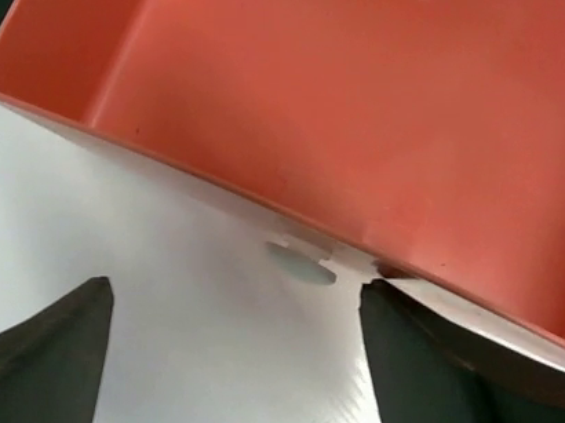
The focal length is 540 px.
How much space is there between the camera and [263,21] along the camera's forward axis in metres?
0.193

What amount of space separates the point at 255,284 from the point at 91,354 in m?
0.125

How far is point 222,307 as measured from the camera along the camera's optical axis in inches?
9.66

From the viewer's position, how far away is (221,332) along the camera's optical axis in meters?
0.243

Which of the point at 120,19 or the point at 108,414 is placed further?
the point at 108,414

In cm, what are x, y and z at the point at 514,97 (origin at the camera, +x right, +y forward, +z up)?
(7.9, 18.9, 3.9)

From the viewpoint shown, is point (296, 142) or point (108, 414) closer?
point (296, 142)

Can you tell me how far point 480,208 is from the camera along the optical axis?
18.5 cm

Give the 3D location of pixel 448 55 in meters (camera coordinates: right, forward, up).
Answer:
(0.057, 0.192, 0.054)

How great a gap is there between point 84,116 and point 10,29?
0.048 m

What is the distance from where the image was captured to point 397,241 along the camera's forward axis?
0.601 feet

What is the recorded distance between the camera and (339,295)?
247mm

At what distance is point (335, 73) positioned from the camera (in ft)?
0.627

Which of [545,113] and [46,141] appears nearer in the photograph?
[545,113]

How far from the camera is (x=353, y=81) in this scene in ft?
0.627

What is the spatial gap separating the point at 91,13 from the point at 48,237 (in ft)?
0.408

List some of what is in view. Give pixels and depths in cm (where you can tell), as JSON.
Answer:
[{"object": "pulled-out drawer", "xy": [387, 83], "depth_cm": 19.1}, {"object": "small knob", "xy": [305, 263]}]

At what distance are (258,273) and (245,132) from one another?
0.082 meters
